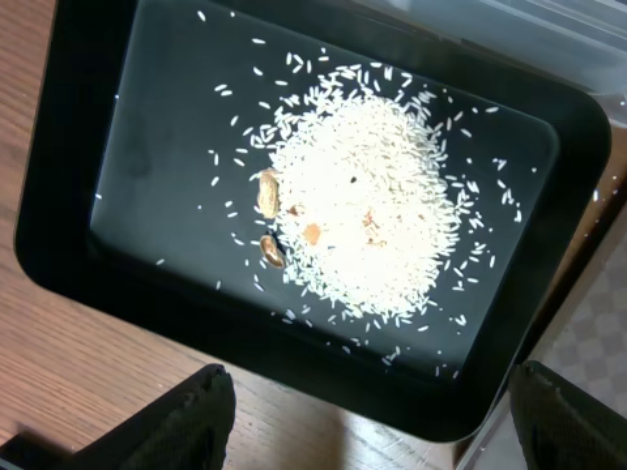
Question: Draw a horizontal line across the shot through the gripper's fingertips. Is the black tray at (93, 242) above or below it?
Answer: above

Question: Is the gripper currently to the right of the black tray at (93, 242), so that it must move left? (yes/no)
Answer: yes

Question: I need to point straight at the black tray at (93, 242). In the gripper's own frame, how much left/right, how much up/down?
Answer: 17.4 centimeters left; 4.9 centimeters down

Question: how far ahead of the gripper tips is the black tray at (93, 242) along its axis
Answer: 16.8 centimeters

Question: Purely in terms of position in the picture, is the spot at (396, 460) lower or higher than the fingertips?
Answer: lower

